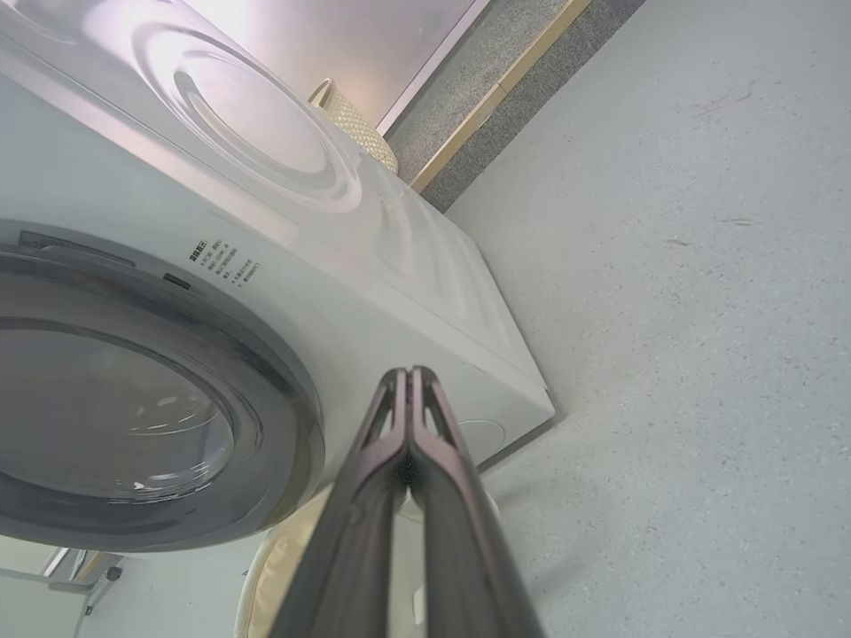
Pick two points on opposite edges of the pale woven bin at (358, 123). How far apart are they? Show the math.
Real size ≈ 23.4 cm
Edges: (317, 88), (395, 155)
Size in pixels = √((395 − 317)² + (155 − 88)²) = 103 px
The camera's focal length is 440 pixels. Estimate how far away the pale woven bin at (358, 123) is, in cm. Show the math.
Depth = focal length × real size / size in pixels = 440 × 23.4 / 103 = 100.0 cm
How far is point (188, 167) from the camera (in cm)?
33.0
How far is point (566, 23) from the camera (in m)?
0.877
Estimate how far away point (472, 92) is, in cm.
100.0
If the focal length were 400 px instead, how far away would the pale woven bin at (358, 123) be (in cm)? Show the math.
Depth = focal length × real size / size in pixels = 400 × 23.4 / 103 = 90.9 cm
